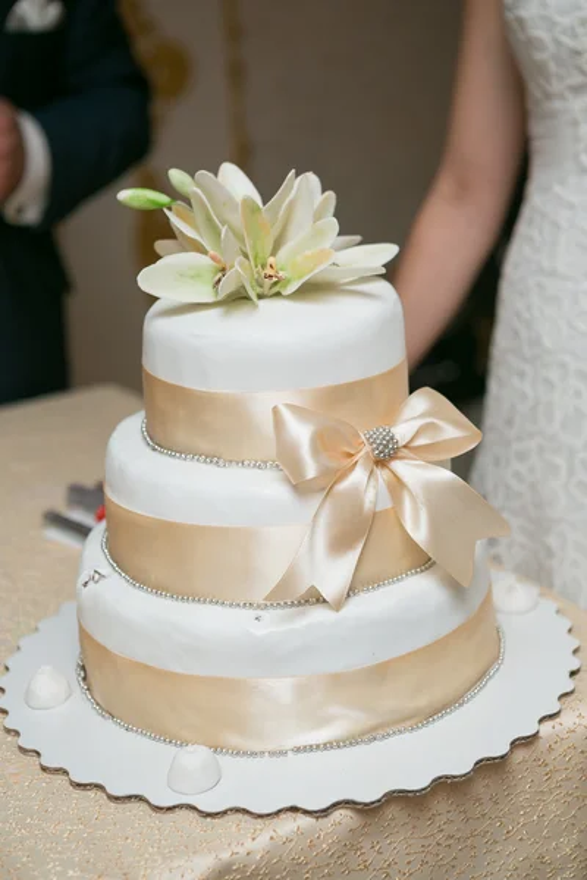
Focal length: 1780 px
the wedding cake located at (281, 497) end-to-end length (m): 0.4
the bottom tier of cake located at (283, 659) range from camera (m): 1.2
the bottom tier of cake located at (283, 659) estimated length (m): 0.3
